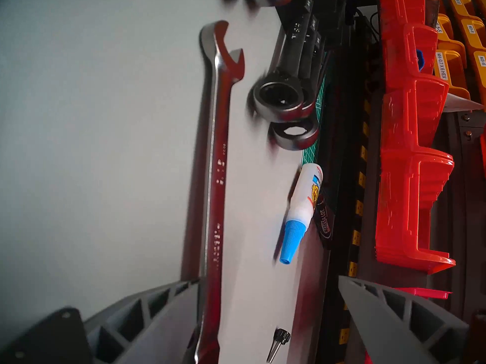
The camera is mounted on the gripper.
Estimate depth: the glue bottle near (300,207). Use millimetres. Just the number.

219

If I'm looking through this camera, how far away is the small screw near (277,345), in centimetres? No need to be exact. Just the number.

22

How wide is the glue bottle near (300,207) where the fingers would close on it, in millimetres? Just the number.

24

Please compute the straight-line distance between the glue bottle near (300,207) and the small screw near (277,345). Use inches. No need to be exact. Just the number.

5

